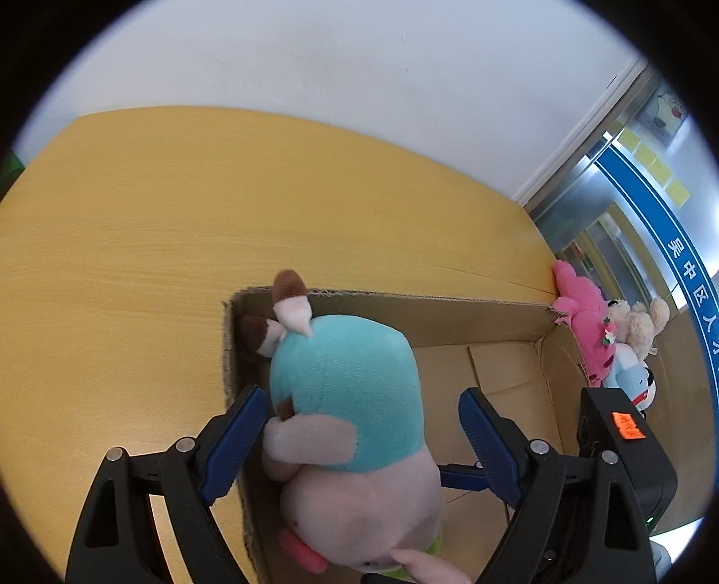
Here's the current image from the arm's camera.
How far apart are pixel (316,125) and pixel (256,183) in real space, point to point? Answer: 0.267 m.
How far apart are pixel (390,420) and pixel (552,178) in real space, point to point? Answer: 0.944 m.
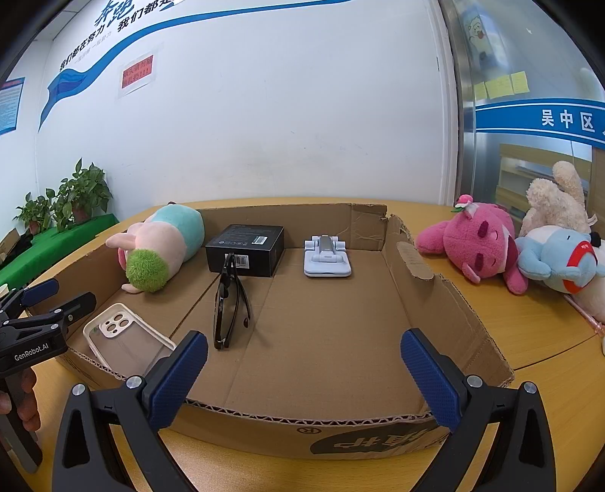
How far apart are pixel (397,377) and pixel (231,205) in real space, point to point? Answer: 0.851 m.
How far apart are pixel (484,316) and pixel (427,81) in real space, point to point? Answer: 0.967 m.
